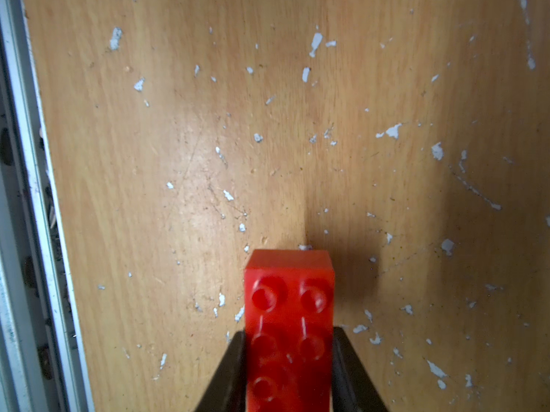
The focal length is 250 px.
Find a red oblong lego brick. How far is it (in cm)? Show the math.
Position in the image: (289, 278)
Endpoints: (247, 337), (331, 337)
Size in the image = 331 - 247 = 84 px
Physical size ~ 2.8 cm
Depth = focal length * physical size / size in the image = 250 * 2.8 / 84 = 8.3 cm
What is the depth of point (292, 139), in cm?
13.6
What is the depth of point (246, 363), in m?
0.09
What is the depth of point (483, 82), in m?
0.12
